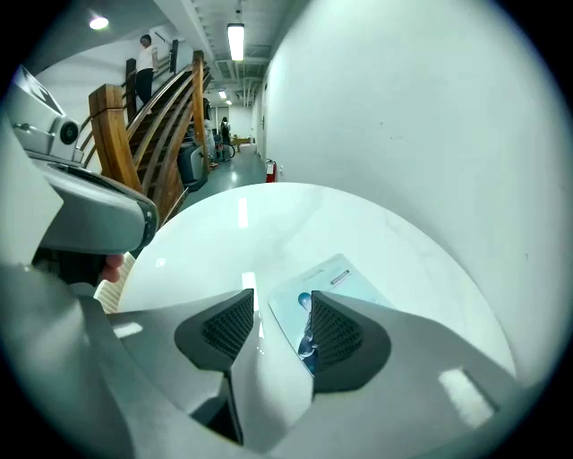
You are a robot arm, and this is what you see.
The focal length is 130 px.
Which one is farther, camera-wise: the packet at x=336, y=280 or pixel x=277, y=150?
Pixel x=277, y=150.

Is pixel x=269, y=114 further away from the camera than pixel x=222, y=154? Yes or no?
No.

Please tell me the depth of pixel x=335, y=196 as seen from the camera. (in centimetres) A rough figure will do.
Approx. 32 cm.

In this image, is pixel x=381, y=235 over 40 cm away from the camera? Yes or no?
No.

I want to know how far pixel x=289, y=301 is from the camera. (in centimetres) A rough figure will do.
Approx. 12 cm.

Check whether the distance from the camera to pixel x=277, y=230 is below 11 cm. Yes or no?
No.

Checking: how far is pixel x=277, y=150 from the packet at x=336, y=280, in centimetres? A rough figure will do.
Approx. 178 cm.

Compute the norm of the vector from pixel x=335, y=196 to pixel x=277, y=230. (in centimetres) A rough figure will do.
Approx. 19 cm.

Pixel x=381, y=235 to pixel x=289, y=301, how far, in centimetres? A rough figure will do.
Approx. 21 cm.

